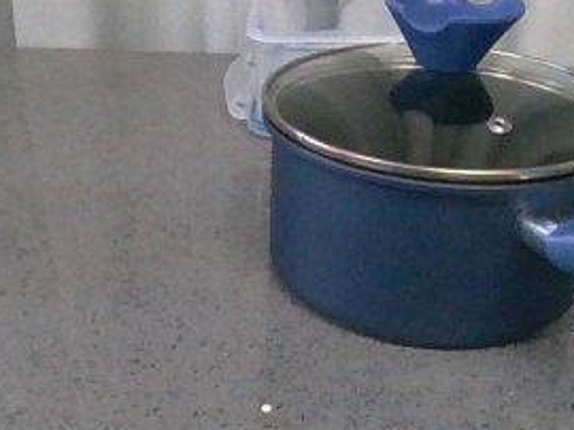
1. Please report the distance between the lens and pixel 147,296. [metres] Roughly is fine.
0.41
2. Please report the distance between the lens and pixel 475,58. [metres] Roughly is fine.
0.40
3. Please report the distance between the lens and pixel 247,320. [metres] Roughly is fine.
0.40
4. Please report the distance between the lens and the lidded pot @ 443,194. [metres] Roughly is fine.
0.35
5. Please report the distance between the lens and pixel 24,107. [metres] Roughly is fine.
0.65
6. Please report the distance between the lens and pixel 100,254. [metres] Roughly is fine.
0.45
